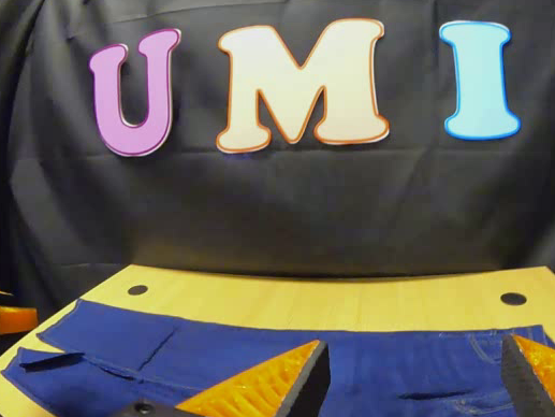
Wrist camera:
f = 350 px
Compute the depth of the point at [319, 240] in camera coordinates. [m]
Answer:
0.788m from the camera.
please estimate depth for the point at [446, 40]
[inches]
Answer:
Around 23.4in.
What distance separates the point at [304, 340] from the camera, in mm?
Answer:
The point at [304, 340] sits about 543mm away.
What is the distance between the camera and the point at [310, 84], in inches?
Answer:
The point at [310, 84] sits about 27.4in away.
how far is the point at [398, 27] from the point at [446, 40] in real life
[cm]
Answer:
Straight line: 10.9cm.
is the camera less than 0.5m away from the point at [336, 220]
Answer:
no
